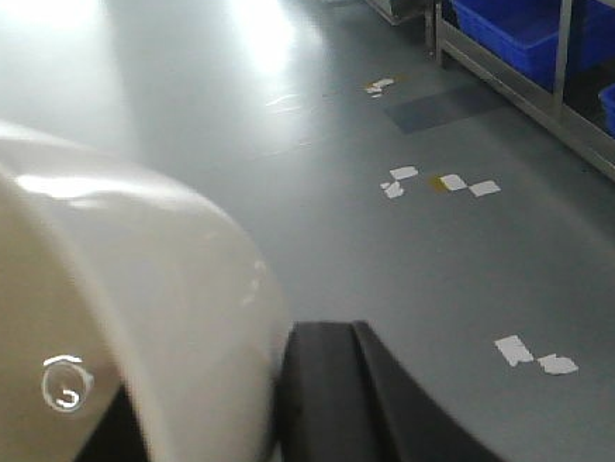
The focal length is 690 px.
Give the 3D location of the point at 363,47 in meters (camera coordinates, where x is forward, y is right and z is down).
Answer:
(2.543, 0.207, -0.682)

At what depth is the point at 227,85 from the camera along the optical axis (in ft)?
8.092

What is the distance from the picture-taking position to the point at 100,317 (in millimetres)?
76

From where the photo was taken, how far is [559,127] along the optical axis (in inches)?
70.04

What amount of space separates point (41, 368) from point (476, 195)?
171.6 centimetres

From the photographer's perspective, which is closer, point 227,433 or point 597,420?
point 227,433

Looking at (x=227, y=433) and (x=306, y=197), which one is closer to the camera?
(x=227, y=433)

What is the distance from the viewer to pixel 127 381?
0.078m

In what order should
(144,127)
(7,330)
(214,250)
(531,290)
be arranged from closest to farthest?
1. (214,250)
2. (7,330)
3. (531,290)
4. (144,127)

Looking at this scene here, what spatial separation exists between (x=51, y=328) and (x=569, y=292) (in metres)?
1.484

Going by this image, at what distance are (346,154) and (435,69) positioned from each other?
546mm

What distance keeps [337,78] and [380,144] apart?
0.463 meters

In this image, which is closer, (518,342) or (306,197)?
(518,342)

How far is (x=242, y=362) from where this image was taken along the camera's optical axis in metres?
0.097

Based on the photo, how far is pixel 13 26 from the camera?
3.243 m

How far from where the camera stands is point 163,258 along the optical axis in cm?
9.3

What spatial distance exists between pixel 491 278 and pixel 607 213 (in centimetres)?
34.8

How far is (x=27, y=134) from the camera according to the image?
0.332ft

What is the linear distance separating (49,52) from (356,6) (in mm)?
1347

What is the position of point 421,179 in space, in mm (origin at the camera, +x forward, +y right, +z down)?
(1878, 303, -140)

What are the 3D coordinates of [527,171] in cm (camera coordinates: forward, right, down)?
(185.0, 56.8, -15.9)

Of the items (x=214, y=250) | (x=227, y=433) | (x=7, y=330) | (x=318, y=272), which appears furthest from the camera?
(x=318, y=272)

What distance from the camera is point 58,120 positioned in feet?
8.006
